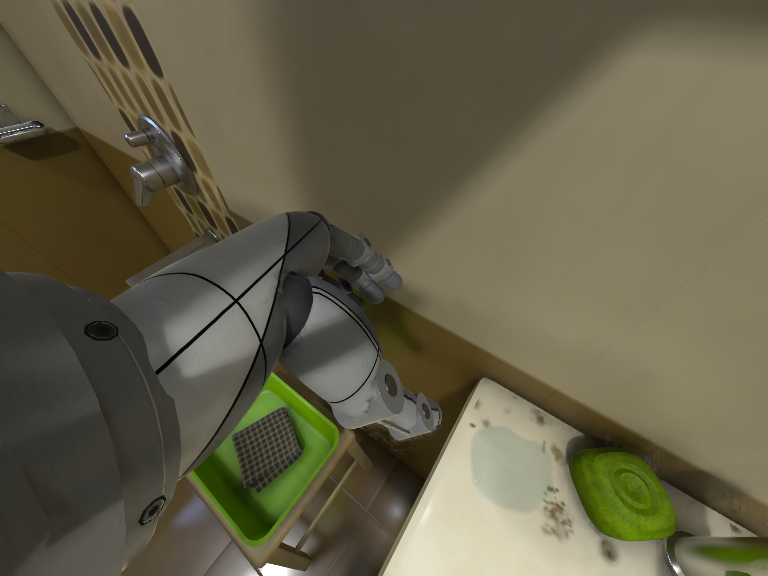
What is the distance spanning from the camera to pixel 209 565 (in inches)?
33.35

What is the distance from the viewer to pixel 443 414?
53.0cm

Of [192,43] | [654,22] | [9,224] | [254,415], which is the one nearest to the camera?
[654,22]

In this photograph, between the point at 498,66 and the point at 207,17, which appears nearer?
the point at 498,66

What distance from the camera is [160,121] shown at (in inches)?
18.72

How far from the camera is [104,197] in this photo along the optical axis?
0.94 m

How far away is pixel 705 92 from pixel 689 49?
0.02m

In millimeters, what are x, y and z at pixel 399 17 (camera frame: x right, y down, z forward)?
(10, -174, 178)

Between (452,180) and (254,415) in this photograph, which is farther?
(254,415)

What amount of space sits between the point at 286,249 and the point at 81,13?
65.5 centimetres

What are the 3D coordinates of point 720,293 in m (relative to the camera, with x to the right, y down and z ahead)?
(0.204, 0.003, 0.168)

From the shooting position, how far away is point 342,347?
8.8cm

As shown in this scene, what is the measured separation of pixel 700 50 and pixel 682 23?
14 mm

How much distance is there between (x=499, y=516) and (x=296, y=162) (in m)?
0.43

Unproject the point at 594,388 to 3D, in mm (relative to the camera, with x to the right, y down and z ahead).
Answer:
(206, 98, 271)

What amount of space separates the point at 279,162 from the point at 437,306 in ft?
0.88

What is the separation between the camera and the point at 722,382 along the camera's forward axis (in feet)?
0.65

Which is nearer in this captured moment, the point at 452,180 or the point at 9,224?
the point at 452,180

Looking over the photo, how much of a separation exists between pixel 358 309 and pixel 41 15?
0.88 meters

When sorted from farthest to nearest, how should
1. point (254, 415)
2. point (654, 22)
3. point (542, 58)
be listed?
point (254, 415) > point (542, 58) > point (654, 22)

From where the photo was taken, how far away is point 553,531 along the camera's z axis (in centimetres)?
26.3

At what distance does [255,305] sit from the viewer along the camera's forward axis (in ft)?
0.23

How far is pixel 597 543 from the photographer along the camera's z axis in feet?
0.84
